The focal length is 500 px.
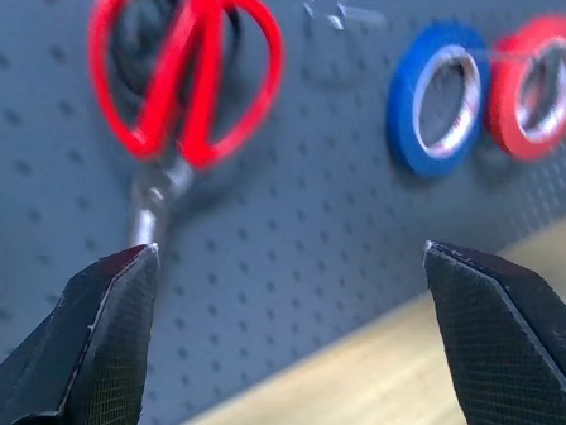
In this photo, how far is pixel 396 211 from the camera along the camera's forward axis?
16.41 inches

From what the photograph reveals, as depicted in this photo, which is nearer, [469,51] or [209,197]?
[209,197]

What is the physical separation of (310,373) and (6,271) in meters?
0.246

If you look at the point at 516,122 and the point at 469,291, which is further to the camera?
the point at 516,122

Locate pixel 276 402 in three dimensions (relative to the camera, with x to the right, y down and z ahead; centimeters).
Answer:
(-0.5, 14.1, 36.8)

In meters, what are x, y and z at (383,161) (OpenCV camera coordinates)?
(0.074, -0.038, 0.381)

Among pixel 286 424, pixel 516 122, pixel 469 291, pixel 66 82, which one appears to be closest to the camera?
pixel 469 291

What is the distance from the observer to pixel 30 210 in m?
0.234

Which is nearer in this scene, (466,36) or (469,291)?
(469,291)

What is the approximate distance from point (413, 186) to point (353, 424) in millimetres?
191

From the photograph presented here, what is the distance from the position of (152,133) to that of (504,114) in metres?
0.297

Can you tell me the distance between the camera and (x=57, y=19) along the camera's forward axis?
0.696ft

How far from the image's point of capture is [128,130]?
0.215 metres

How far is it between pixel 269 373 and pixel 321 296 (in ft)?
0.240

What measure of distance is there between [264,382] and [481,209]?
0.273m

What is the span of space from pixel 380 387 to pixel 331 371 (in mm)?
40

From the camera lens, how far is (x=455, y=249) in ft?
0.329

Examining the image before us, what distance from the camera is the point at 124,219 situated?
10.45 inches

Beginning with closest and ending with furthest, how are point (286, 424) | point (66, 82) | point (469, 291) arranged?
point (469, 291)
point (66, 82)
point (286, 424)

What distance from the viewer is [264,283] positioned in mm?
353

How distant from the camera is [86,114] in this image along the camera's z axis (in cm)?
23.3

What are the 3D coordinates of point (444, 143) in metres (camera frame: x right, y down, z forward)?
(0.126, -0.054, 0.403)

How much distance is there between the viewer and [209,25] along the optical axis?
21.2cm
